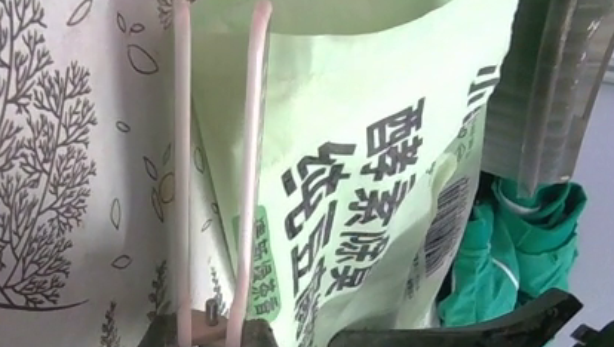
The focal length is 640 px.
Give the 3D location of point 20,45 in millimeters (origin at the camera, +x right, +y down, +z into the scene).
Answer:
(-46, -20, 99)

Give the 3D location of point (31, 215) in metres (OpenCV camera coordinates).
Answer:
(-0.048, 0.007, 0.107)

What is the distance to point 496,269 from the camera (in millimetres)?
638

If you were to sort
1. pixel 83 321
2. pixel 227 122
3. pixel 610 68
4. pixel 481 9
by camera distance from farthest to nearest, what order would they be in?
pixel 610 68 > pixel 481 9 > pixel 227 122 > pixel 83 321

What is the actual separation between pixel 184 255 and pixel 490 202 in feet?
2.01

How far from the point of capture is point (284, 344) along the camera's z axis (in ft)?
0.70

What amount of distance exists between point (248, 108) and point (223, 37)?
0.058 ft

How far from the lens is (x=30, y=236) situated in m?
0.11

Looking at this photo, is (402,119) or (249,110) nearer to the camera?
(249,110)

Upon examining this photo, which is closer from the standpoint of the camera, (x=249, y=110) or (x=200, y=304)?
(x=249, y=110)

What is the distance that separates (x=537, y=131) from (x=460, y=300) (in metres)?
0.28

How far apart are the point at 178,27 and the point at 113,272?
0.05 meters

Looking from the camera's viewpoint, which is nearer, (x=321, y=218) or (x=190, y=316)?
(x=190, y=316)

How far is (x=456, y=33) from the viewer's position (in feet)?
0.60

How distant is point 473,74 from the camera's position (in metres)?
0.20

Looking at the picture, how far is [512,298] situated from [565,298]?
0.35m

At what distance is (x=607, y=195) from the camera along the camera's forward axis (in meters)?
0.90

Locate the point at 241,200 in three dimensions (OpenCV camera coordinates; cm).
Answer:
(-1.6, 0.7, 15.3)

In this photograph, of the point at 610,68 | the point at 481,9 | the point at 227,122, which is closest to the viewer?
the point at 227,122

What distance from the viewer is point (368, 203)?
0.21 meters

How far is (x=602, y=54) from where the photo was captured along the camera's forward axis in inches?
14.28

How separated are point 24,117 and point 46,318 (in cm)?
4.0

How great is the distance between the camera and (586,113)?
0.41 metres
